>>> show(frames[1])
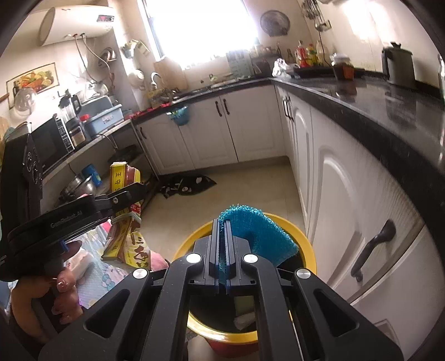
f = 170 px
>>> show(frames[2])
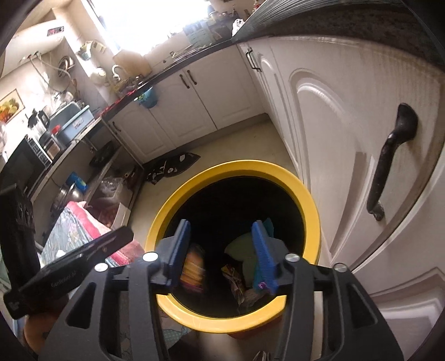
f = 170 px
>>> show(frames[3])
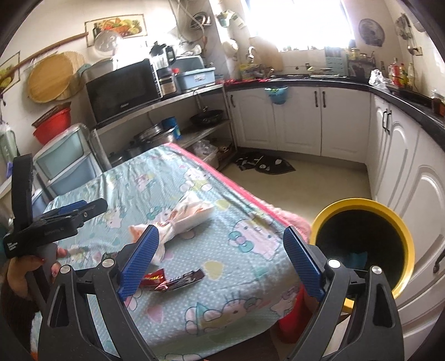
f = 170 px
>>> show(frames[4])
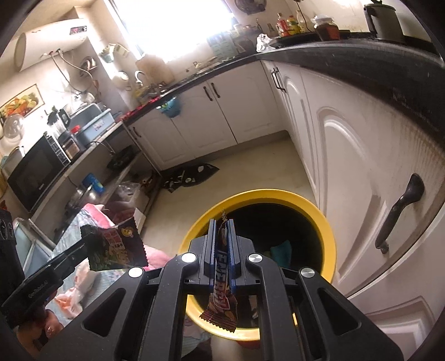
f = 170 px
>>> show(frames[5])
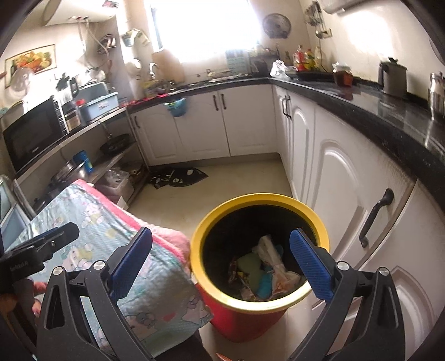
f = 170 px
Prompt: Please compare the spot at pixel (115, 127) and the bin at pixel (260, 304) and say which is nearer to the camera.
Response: The bin at pixel (260, 304).

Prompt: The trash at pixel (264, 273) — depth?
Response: About 1.4 feet.

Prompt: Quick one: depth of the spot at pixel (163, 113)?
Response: About 4.3 feet.

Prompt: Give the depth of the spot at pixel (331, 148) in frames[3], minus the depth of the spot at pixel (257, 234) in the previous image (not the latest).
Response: 2.6 feet.

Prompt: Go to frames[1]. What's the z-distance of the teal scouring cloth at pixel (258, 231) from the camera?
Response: About 0.4 feet.

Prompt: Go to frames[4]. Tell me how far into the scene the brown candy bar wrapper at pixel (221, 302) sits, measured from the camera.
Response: About 0.3 feet.

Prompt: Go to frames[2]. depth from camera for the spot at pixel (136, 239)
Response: About 3.5 feet.

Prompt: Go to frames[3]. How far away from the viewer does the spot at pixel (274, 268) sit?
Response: About 0.7 feet.

